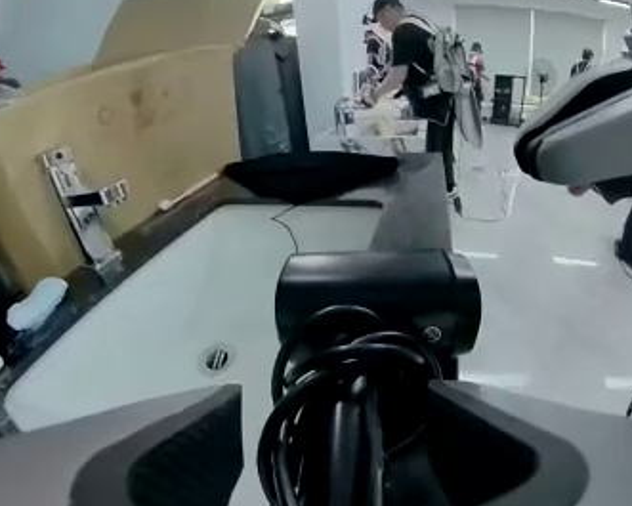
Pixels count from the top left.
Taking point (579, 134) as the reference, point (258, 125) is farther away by 1.09 m.
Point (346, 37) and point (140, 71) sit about 1.35 m from each other.
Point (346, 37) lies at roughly 1.32 m from the camera.
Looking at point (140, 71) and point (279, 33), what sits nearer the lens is point (140, 71).
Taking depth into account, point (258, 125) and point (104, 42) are 0.67 m apart.
